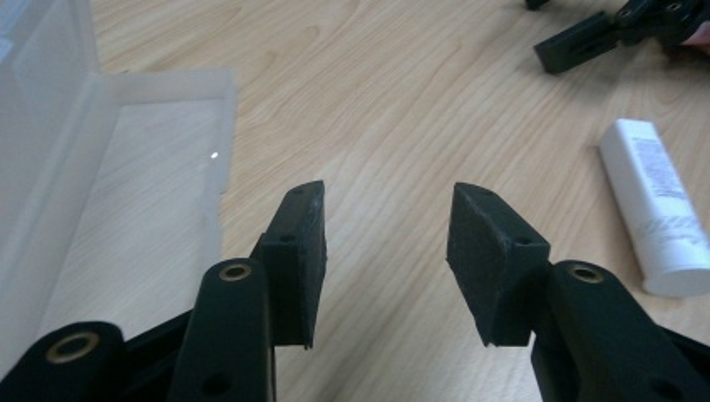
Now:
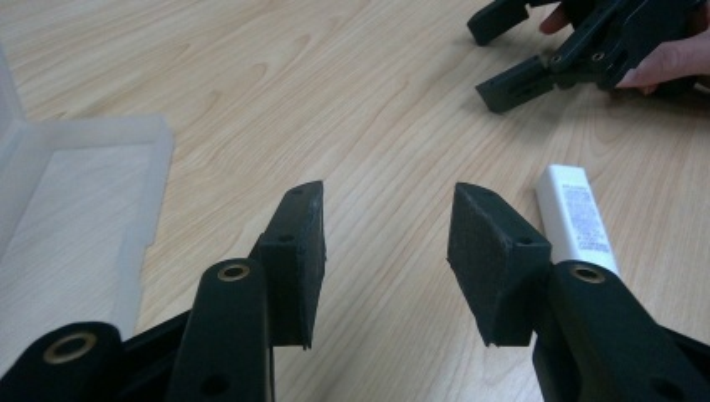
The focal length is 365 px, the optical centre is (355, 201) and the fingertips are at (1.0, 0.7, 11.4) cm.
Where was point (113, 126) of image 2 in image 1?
[178, 82]
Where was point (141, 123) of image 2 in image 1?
[205, 78]
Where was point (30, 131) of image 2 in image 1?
[103, 84]
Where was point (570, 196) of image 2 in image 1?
[640, 148]
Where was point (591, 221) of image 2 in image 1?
[665, 172]
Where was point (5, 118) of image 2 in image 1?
[86, 67]
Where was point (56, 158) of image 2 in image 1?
[125, 111]
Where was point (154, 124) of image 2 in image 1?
[218, 80]
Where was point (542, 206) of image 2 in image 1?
[608, 161]
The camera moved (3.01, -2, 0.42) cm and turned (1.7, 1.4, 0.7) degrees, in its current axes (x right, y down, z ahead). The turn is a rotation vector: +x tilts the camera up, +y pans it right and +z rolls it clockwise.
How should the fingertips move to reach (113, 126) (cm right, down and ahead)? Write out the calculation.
Match in image 1: (178, 82)
Lens distortion: small
Without the rotation = (178, 82) rotated by (-1.7, -1.4, -0.7) degrees = (167, 95)
Parallax in x = 167 - 113 = 54 px
Pixels from centre = 167 - 355 = -188 px
Depth = (focal length × move right - pixels from centre × move ahead) / parallax = (365 × 3.01 - (-188) × 0.42) / 54 = (1098.65 - (-78.96)) / 54 = 1177.61 / 54 = 21.8 cm
Right of the camera ≈ -14.6 cm
Down from the camera ≈ -4.6 cm
Offset = (right, down, depth) - fingertips = (-14.6, -4.6, 21.8) - (1.0, 0.7, 11.4) = (-15.6, -5.3, 10.4) cm
Would the fingertips close on that exact spot? no
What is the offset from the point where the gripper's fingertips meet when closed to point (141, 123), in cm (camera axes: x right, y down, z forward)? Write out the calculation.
Match in image 1: (205, 78)
Lens distortion: small
Without the rotation = (205, 78) rotated by (-1.7, -1.4, -0.7) degrees = (195, 91)
Parallax in x = 195 - 141 = 54 px
Pixels from centre = 195 - 355 = -160 px
Depth = (focal length × move right - pixels from centre × move ahead) / parallax = (365 × 3.01 - (-160) × 0.42) / 54 = (1098.65 - (-67.2)) / 54 = 1165.85 / 54 = 21.6 cm
Right of the camera = (x - centre x) × depth / focal length = (141 - 355) × 21.6 / 365 = -12.7 cm
Down from the camera = (y - centre y) × depth / focal length = (123 - 201) × 21.6 / 365 = -4.6 cm
Offset = (right, down, depth) - fingertips = (-12.7, -4.6, 21.6) - (1.0, 0.7, 11.4) = (-13.7, -5.3, 10.2) cm
Would the fingertips close on that exact spot? no
